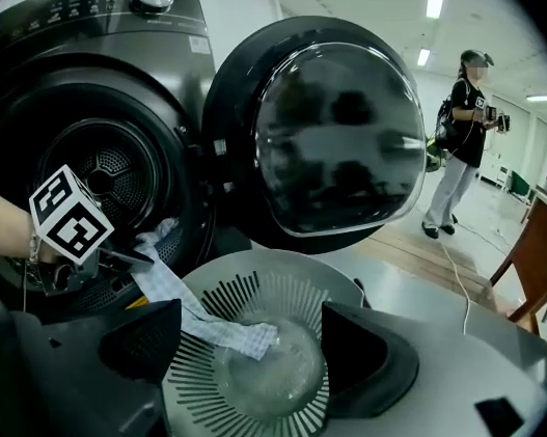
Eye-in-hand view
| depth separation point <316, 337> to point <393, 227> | 68.5 centimeters |
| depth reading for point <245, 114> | 18.1 centimeters |
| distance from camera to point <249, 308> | 40.2 centimeters |
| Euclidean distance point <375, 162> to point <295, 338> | 48.0 centimeters |
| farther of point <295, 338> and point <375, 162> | point <295, 338> |
